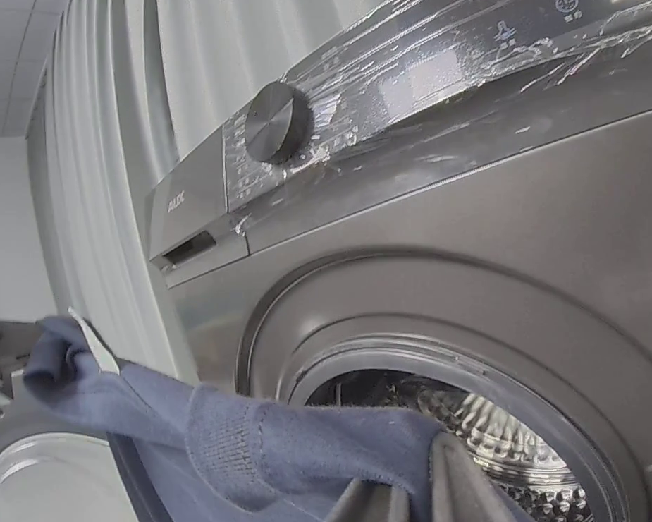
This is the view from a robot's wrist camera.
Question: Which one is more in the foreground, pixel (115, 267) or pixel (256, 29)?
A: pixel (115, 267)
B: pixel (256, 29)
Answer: B

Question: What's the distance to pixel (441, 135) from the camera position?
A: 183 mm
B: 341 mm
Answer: A

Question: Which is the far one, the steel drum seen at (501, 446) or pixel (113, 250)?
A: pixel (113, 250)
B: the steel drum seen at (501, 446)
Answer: A

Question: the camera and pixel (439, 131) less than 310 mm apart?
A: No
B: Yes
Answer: B

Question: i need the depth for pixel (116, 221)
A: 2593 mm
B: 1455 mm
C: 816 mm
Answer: B

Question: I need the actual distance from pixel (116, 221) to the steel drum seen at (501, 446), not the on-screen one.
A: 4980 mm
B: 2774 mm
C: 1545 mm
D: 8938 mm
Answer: C

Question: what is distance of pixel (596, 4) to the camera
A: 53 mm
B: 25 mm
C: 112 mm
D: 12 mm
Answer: C

